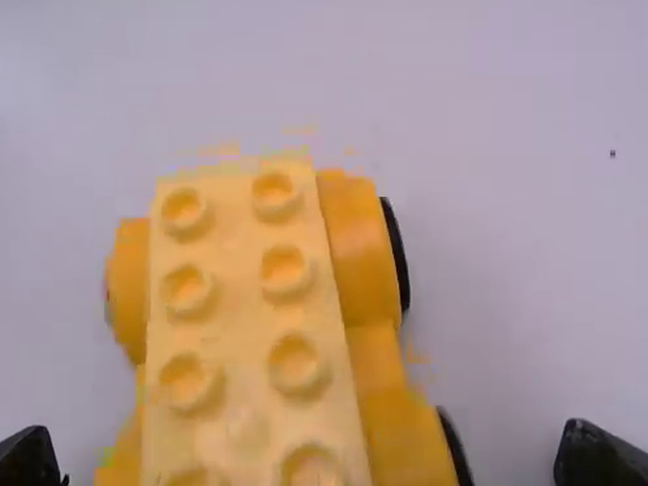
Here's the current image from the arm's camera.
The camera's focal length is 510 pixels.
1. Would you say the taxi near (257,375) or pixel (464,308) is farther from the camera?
Pixel (464,308).
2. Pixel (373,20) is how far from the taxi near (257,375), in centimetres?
About 15.1 centimetres.
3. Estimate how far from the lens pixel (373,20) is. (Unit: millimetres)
About 184 millimetres.
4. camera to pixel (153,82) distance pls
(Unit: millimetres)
About 177 millimetres.
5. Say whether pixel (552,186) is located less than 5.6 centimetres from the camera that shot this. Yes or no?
No.
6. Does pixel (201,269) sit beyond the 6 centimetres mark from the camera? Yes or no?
Yes.
